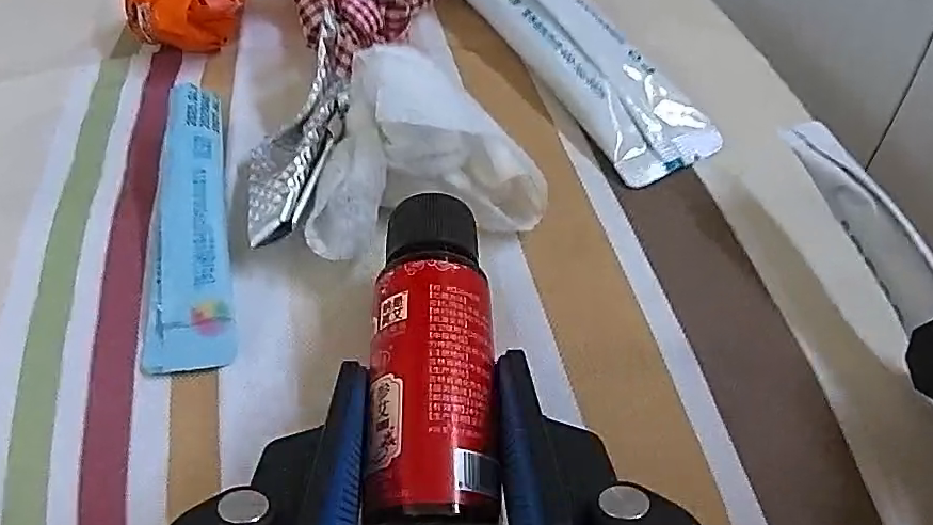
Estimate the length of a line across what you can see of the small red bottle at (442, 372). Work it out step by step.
True size ≈ 2.1 cm
Edges: (370, 372), (492, 372)
Size in pixels = 492 − 370 = 122 px
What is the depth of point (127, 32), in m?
0.241
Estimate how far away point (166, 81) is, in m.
0.213
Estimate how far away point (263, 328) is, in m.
0.146
